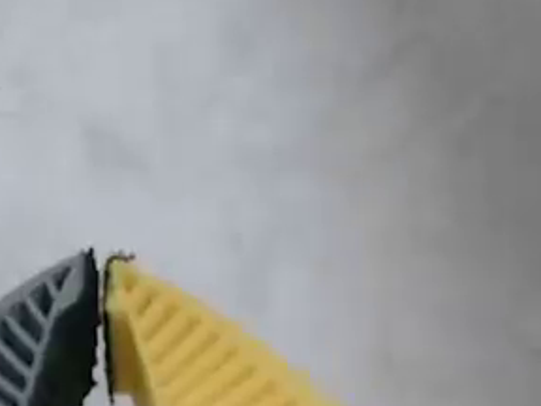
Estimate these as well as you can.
Checking the point at (241, 354) against the point at (406, 34), the one with less depth is the point at (241, 354).
The distance between the lens and the point at (359, 267) is sixteen centimetres.
The point at (200, 32) lies at roughly eighteen centimetres from the camera.
From where the picture was taken, the point at (119, 326) is about twelve centimetres away.
The real-world distance between the point at (320, 59) and the point at (406, 34) is approximately two centimetres.
